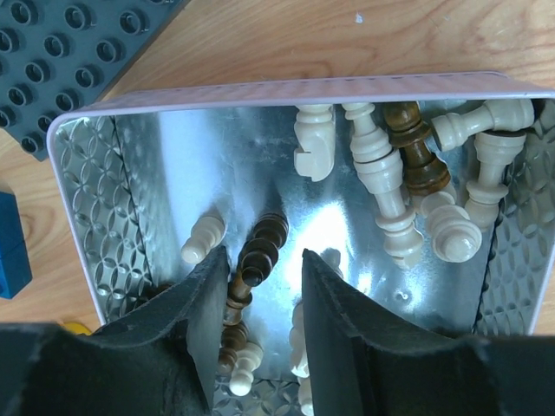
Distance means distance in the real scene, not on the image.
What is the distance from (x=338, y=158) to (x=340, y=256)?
0.05 meters

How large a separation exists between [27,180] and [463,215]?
0.699ft

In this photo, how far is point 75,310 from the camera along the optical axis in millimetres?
247

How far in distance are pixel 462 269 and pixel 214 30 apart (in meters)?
0.15

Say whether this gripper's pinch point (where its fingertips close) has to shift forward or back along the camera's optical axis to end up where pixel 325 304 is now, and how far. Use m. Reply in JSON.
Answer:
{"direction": "back", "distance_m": 0.059}

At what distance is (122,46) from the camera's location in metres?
0.15

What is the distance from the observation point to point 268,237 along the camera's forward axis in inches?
6.65

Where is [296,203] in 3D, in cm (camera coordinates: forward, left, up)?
(17.9, -0.9, 0.2)

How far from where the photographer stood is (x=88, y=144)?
0.494 ft

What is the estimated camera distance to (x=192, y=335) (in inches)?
2.67

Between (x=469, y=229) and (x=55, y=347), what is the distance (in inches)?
4.74

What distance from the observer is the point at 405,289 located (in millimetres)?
190

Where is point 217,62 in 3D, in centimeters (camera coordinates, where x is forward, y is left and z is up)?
(15.8, 2.5, 6.1)

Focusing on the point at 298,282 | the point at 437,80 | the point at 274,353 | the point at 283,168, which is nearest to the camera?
the point at 437,80

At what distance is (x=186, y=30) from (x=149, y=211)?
89 millimetres

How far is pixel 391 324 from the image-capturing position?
7.8cm

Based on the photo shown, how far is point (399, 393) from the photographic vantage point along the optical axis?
1.90 inches

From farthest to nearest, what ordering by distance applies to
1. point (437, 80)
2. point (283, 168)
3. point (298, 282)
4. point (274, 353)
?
1. point (274, 353)
2. point (298, 282)
3. point (283, 168)
4. point (437, 80)

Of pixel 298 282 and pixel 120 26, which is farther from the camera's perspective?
pixel 298 282

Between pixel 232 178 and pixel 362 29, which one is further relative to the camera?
pixel 232 178

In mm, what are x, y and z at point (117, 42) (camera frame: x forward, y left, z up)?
(150, 65, 67)

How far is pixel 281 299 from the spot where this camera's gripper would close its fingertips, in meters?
0.06

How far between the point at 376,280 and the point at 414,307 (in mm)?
25

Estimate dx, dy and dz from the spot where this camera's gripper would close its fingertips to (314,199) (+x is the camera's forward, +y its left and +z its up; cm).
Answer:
(2.7, -2.2, 2.3)

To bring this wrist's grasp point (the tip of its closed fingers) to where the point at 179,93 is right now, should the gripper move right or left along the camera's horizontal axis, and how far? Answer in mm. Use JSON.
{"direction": "left", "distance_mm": 32}

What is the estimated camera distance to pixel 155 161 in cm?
17.9
